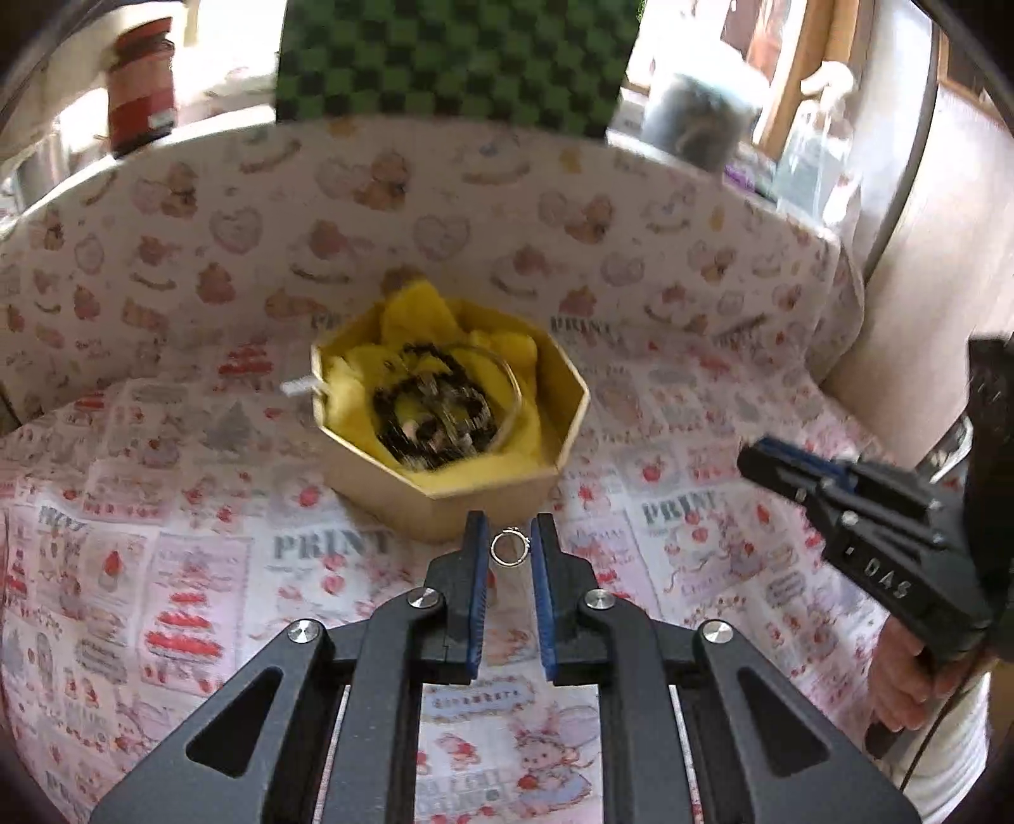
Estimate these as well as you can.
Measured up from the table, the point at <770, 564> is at 0.0 cm.
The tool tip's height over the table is 3.5 cm.
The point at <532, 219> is 7.8 cm above the table.
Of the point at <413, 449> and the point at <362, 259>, the point at <413, 449> is lower.
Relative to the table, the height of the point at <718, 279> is 6.0 cm.
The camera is 15.3 cm above the table.
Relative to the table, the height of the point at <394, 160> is 11.1 cm.
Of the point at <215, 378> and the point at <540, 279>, the point at <540, 279> is higher.
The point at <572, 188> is 10.5 cm above the table.
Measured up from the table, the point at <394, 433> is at 1.6 cm.
